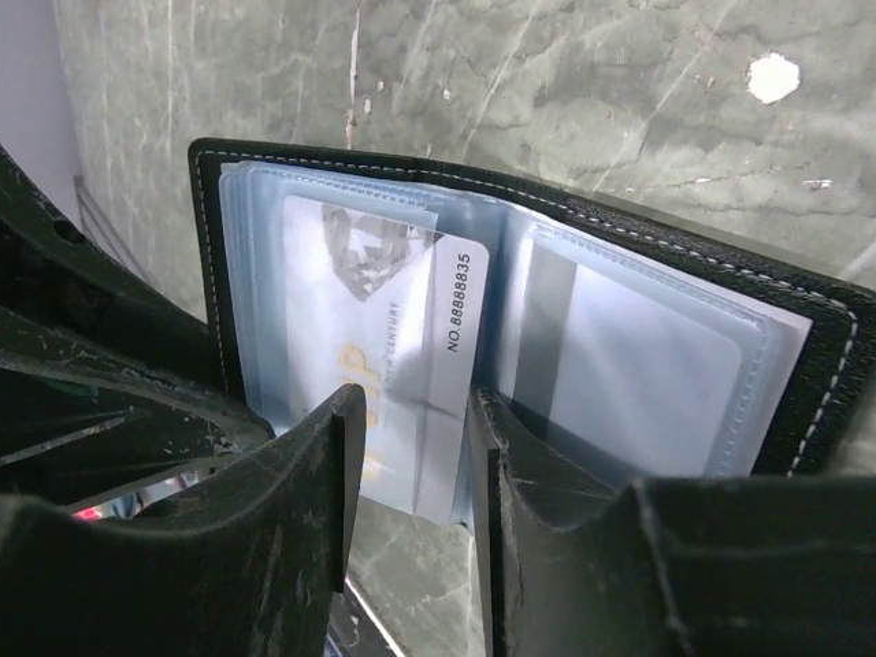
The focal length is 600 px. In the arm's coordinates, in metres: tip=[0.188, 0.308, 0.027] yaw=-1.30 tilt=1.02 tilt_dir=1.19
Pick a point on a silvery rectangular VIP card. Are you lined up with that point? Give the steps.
Silvery rectangular VIP card: at (382, 277)
Going straight down, the gripper lands at: (417, 399)
Error right in the image ≈ -0.005 m
Error up in the image ≈ 0.031 m
Image right, in the arm's axes = (cos(yaw), sin(yaw)) = (cos(-1.30), sin(-1.30)) = (0.267, -0.964)
Image up, in the arm's axes = (-sin(yaw), cos(yaw)) = (0.964, 0.267)
Move = error right * image right + error up * image up = -0.005 * (0.267, -0.964) + 0.031 * (0.964, 0.267) = (0.029, 0.013) m
Target = tip + move = (0.188, 0.308) + (0.029, 0.013) = (0.217, 0.321) m
Length of the move = sqrt(0.029^2 + 0.013^2) = 0.032 m
Lined up (within 0.02 m)? 0.032 >= 0.02, so no
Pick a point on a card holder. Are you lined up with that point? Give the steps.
Card holder: at (793, 320)
Going straight down, the gripper lands at: (417, 399)
Error right in the image ≈ 0.077 m
Error up in the image ≈ 0.038 m
Image right, in the arm's axes = (cos(yaw), sin(yaw)) = (cos(-1.30), sin(-1.30)) = (0.267, -0.964)
Image up, in the arm's axes = (-sin(yaw), cos(yaw)) = (0.964, 0.267)
Move = error right * image right + error up * image up = 0.077 * (0.267, -0.964) + 0.038 * (0.964, 0.267) = (0.057, -0.064) m
Target = tip + move = (0.188, 0.308) + (0.057, -0.064) = (0.245, 0.244) m
Length of the move = sqrt(0.057^2 + (-0.064)^2) = 0.086 m
Lined up (within 0.02 m)? 0.086 >= 0.02, so no
